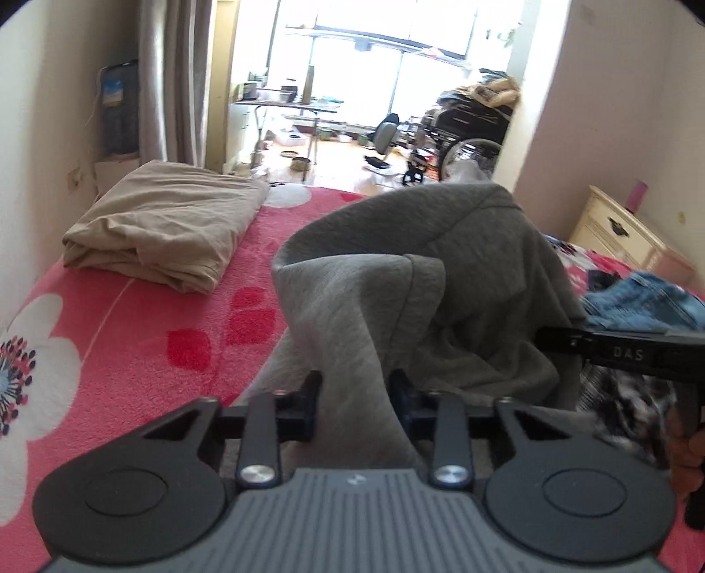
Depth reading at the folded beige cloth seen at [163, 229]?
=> 29.6 cm or so.
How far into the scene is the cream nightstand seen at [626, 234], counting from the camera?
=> About 103.7 cm from the camera.
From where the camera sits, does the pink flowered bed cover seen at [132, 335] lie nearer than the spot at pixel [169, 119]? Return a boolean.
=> True
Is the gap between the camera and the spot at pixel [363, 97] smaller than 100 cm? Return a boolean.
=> False
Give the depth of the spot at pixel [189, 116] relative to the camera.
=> The camera is 105.9 cm from the spot at pixel [189, 116].
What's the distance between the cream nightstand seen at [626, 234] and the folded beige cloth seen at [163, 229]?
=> Roughly 158.5 cm.
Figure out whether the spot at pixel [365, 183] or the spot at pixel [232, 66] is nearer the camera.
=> The closer one is the spot at pixel [232, 66].
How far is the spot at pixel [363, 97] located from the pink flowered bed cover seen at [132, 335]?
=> approx 284.9 cm
